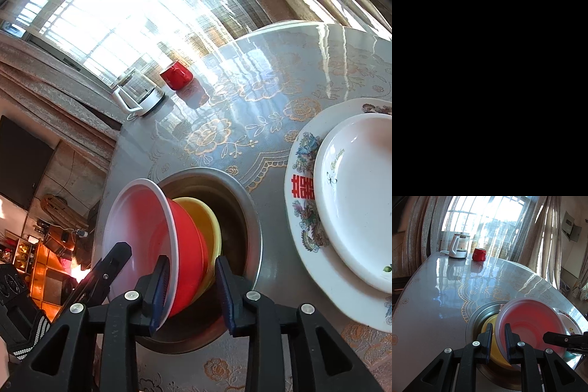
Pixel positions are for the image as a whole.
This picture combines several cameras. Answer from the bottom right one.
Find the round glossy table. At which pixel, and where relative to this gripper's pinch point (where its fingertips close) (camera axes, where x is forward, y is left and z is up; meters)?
[431,301], offset (0.084, 0.169, 0.028)

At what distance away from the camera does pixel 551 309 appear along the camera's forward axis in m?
0.13

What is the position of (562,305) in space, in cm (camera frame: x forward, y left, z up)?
(41.3, -41.8, -5.8)

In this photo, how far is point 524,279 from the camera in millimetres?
545

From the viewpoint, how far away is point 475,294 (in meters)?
0.29

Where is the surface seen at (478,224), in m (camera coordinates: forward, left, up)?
(0.903, 0.162, 0.867)

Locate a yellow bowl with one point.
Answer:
(497, 353)

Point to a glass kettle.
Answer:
(459,246)

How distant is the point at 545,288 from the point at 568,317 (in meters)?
0.35

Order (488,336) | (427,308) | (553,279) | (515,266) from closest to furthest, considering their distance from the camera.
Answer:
(488,336)
(427,308)
(515,266)
(553,279)

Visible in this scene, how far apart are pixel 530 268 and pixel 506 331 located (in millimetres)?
1224

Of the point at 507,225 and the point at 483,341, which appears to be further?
the point at 507,225

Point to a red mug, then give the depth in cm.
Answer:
(479, 254), 56.0 cm

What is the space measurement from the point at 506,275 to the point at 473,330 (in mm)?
436

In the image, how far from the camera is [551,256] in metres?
1.07

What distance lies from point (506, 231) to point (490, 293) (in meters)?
1.04

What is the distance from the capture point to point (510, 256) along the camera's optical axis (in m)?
1.17

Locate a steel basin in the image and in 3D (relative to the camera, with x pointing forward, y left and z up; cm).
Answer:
(482, 312), at (15.7, 1.3, -3.1)

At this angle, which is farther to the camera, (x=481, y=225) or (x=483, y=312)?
(x=481, y=225)

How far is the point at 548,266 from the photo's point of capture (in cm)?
117.4

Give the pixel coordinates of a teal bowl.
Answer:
[569,355]

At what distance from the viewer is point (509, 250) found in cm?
111.6

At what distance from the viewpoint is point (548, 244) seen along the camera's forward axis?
903mm
